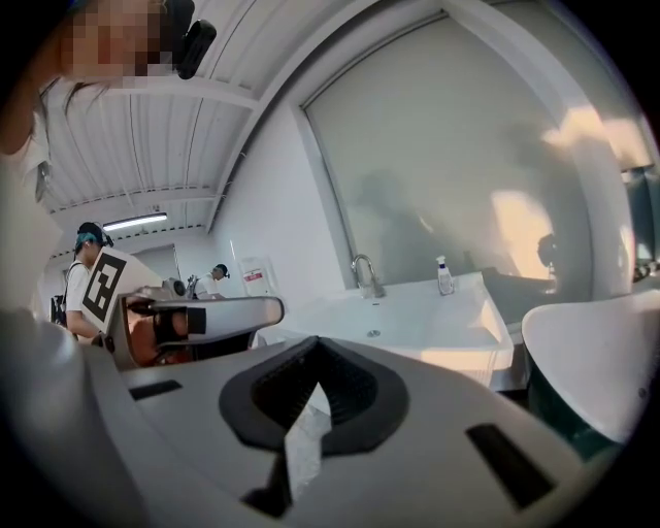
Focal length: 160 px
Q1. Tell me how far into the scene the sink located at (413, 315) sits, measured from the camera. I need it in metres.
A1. 0.533 m

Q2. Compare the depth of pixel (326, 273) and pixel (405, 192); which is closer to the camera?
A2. pixel (405, 192)

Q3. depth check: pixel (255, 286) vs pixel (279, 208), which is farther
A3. pixel (255, 286)

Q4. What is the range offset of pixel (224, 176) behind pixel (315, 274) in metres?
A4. 0.662 m

